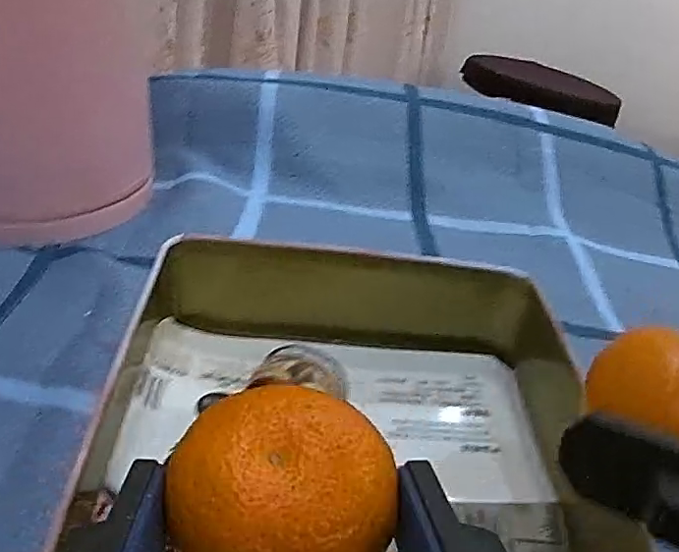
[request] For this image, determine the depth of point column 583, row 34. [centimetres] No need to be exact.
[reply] Maybe 235 centimetres.
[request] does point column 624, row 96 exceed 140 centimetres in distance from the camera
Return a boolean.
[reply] true
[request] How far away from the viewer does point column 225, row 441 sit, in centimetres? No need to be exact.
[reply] About 11 centimetres.
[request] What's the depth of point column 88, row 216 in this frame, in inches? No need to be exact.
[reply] About 12 inches.
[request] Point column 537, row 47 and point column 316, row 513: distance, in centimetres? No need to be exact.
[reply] Just about 273 centimetres.
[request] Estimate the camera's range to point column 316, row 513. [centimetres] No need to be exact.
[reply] The camera is 10 centimetres from point column 316, row 513.
